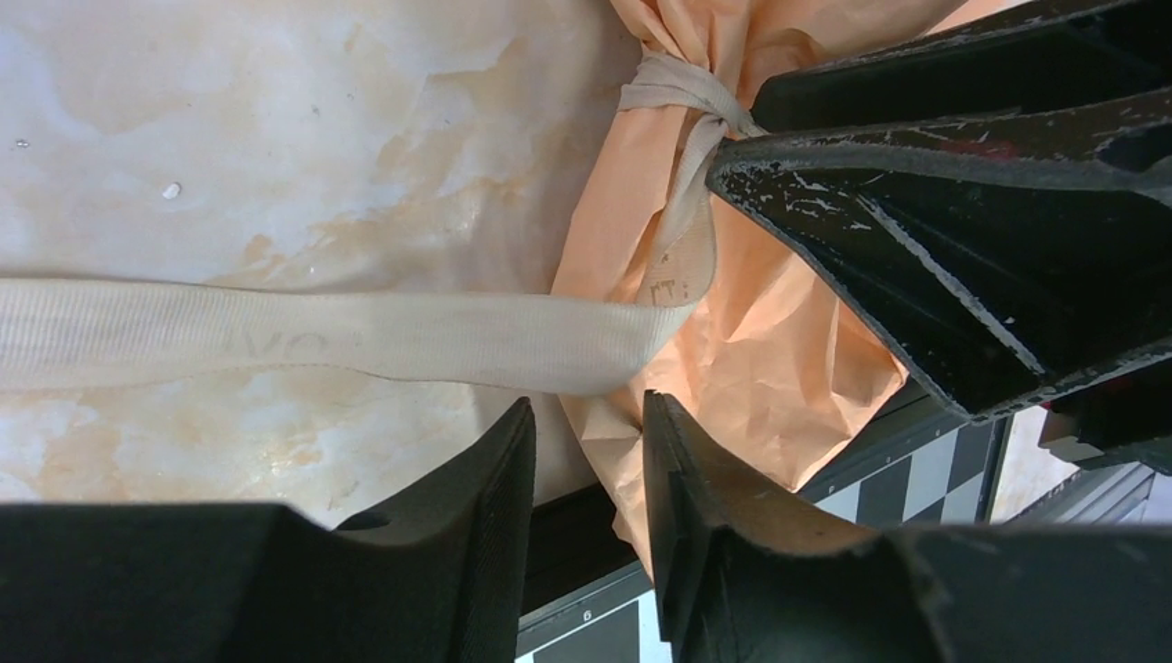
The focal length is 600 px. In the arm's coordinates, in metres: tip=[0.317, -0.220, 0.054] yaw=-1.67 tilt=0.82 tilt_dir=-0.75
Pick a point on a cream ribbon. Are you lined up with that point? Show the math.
Cream ribbon: pixel (91, 332)
Going straight down, the gripper lands at: (596, 408)
Gap right in the picture ~ -0.099 m
Gap up in the picture ~ 0.024 m
Picture right, in the arm's axes = (cos(yaw), sin(yaw)) = (cos(-1.67), sin(-1.67)) = (-0.099, -0.995)
Picture up, in the arm's axes = (-sin(yaw), cos(yaw)) = (0.995, -0.099)
Move = gap right * picture right + gap up * picture up = -0.099 * (-0.099, -0.995) + 0.024 * (0.995, -0.099) = (0.034, 0.096) m
Target = tip + move = (0.317, -0.220) + (0.034, 0.096) = (0.351, -0.124) m
Length of the move = sqrt(0.034**2 + 0.096**2) = 0.102 m
Lined up (within 0.02 m)? 0.102 >= 0.02, so no
